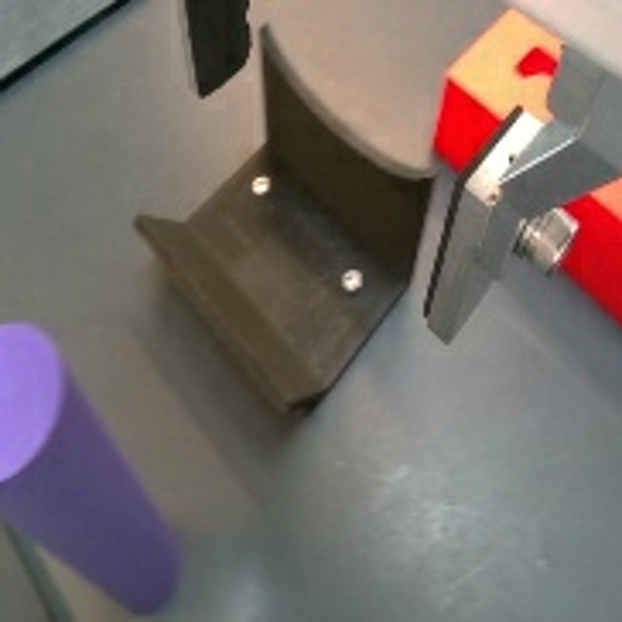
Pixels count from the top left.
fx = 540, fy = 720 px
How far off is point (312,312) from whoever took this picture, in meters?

0.302 m

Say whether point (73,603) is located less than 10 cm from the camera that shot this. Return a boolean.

False

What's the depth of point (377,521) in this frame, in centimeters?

26.6 cm

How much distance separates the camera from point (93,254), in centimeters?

32.4 cm

